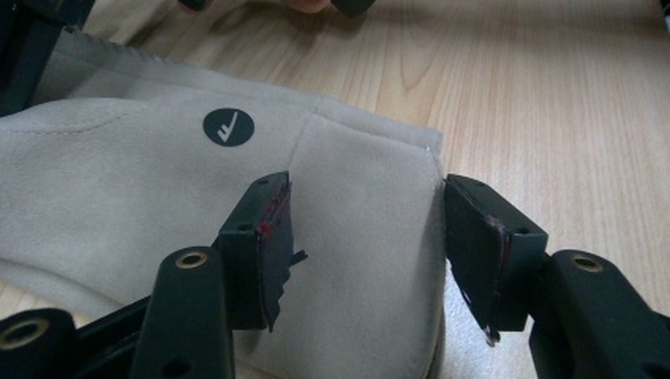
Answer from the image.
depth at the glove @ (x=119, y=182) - 10.0 cm
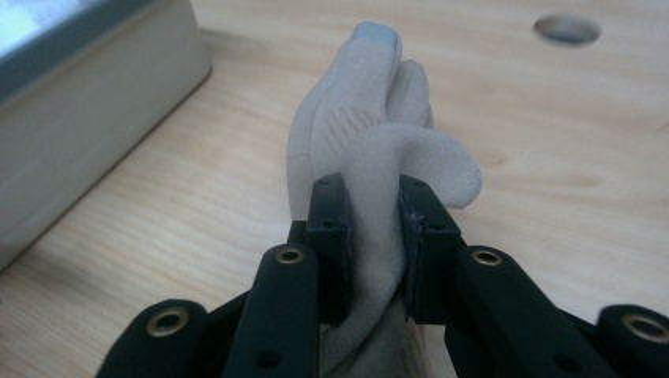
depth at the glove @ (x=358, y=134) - 10.2 cm
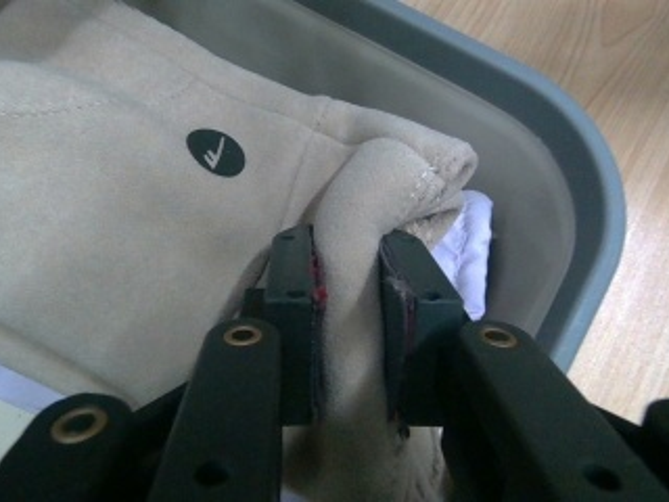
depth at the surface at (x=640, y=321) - 18.6 cm
